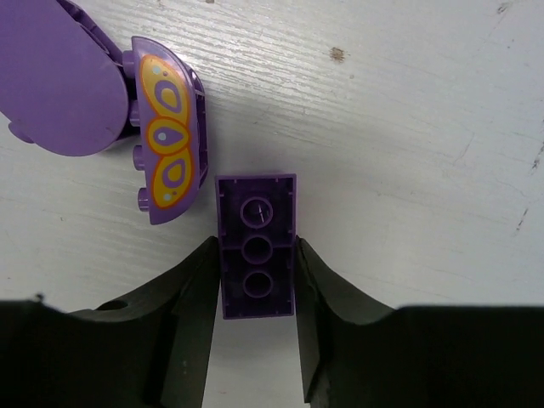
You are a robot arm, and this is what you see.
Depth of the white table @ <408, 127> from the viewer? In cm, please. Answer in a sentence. From where the picture was taken, the white table @ <408, 127> is about 15 centimeters away.
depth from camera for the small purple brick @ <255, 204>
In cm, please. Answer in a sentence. Looking through the camera, the small purple brick @ <255, 204> is about 13 centimeters away.
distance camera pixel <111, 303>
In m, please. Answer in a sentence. Along the camera's viewing axis, pixel <111, 303> is 0.08 meters out.
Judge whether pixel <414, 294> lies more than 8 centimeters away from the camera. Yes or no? Yes.
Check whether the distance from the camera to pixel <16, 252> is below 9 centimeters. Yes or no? No.
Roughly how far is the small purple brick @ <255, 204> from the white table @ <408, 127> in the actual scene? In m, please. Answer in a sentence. The 3D distance between the small purple brick @ <255, 204> and the white table @ <408, 127> comes to 0.08 meters.
